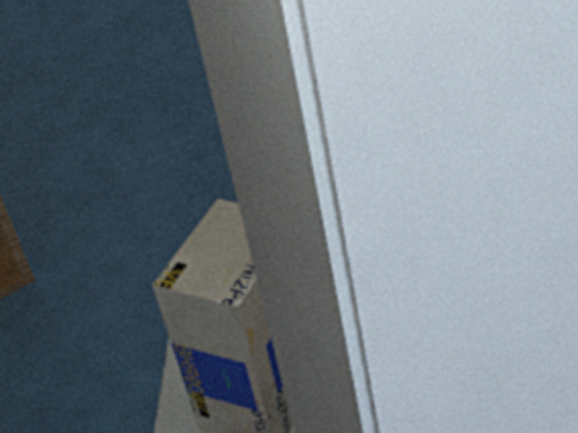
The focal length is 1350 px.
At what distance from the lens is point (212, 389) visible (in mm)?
1007

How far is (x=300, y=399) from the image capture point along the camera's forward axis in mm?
693

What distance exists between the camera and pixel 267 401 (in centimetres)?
99.5

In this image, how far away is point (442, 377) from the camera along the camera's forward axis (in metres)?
0.498

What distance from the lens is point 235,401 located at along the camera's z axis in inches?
39.57

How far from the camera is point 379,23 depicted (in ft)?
1.275

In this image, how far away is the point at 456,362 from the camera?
49.6 cm

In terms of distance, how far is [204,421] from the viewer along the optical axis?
3.428ft

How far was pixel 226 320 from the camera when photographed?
3.076 feet
